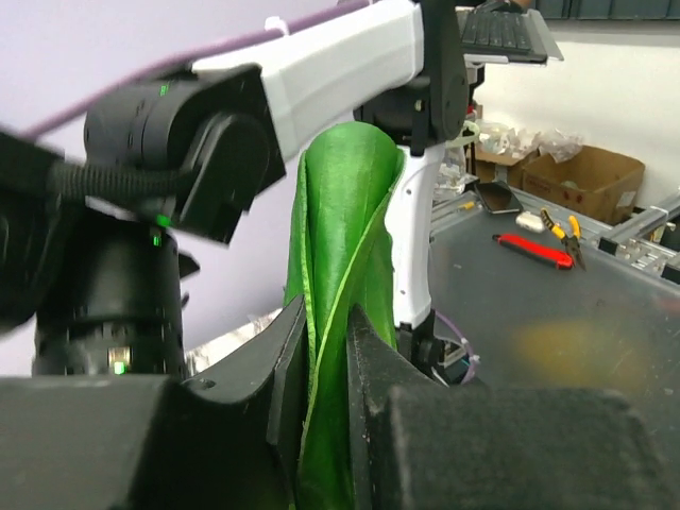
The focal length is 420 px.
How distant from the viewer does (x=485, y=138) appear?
266.3cm

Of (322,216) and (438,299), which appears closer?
(322,216)

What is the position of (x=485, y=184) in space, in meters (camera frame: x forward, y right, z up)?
(1.013, 0.347, 0.185)

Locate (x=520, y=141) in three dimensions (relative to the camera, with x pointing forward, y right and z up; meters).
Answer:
(2.576, 1.103, 0.737)

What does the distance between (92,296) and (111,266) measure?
0.014 meters

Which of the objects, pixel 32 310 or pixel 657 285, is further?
pixel 657 285

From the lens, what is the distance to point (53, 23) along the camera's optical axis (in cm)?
44.7

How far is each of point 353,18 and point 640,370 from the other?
0.560 meters

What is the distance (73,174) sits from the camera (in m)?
0.149

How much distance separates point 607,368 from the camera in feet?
1.811

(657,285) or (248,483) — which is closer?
(248,483)

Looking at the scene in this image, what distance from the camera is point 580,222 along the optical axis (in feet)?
2.694

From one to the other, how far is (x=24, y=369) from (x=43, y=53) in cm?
42.5

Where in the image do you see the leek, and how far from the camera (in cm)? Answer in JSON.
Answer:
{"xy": [340, 214], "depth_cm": 13.1}

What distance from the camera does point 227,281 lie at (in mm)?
708

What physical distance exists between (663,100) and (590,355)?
1945 mm

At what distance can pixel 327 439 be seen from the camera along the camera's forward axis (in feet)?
0.340

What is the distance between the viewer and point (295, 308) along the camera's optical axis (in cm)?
12.9
